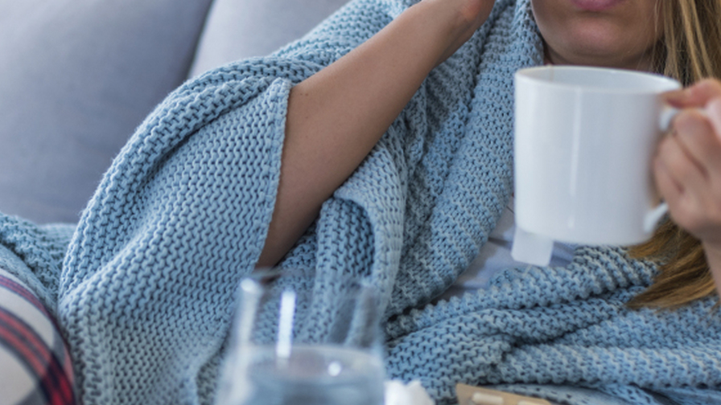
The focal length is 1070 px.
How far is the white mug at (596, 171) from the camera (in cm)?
63.3
